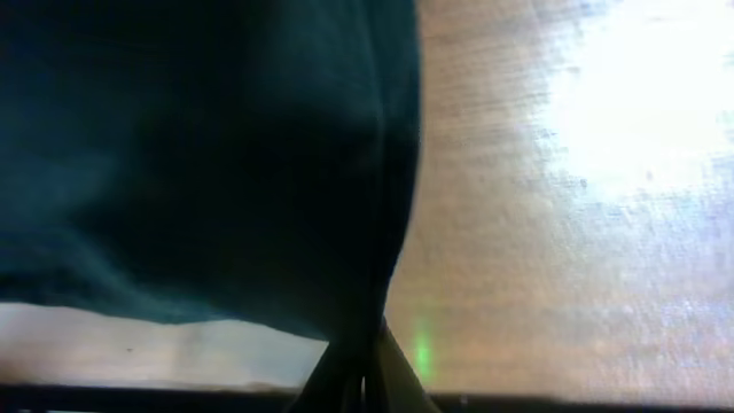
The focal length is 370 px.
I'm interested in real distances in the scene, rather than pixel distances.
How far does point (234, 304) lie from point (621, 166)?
0.495ft

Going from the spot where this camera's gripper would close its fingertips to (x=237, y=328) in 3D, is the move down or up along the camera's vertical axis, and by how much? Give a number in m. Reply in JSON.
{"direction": "down", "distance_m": 0.026}

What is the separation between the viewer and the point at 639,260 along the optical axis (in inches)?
4.80

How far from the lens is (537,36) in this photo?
0.07 m

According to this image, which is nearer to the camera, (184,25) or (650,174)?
(184,25)

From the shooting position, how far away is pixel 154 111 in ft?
0.30

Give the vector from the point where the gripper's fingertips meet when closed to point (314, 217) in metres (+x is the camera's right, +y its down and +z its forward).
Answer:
(-0.015, -0.031, 0.020)

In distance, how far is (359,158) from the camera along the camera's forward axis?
9.7 cm

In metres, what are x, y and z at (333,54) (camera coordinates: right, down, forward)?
(-0.006, -0.032, 0.078)

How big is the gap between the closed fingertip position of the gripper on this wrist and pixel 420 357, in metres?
0.12

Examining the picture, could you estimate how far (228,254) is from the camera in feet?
0.44

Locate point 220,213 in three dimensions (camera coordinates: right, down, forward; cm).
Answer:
(-4.5, 0.3, 11.7)

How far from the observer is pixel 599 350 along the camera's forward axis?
0.565 feet

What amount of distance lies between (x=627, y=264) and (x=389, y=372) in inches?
4.03

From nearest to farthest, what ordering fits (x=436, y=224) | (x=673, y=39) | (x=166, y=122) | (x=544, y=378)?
(x=673, y=39)
(x=166, y=122)
(x=436, y=224)
(x=544, y=378)

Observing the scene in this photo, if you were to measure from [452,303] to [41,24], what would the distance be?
0.501 feet

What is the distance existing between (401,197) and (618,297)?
9.7 cm

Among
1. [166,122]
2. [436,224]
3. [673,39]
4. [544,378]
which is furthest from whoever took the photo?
[544,378]

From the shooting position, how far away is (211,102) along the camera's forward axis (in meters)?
0.09

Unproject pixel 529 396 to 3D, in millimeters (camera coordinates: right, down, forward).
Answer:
(101, 117, 226)

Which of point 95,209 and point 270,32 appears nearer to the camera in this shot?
point 270,32

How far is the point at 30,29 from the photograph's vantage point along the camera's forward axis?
0.08 m

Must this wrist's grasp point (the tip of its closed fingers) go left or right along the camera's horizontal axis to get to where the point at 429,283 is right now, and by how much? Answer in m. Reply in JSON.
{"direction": "right", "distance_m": 0.026}

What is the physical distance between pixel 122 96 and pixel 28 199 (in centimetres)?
6.7

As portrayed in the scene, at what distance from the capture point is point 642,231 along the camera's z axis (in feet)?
0.36

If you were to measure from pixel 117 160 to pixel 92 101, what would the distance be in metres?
0.02

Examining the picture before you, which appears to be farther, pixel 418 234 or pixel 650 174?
pixel 418 234
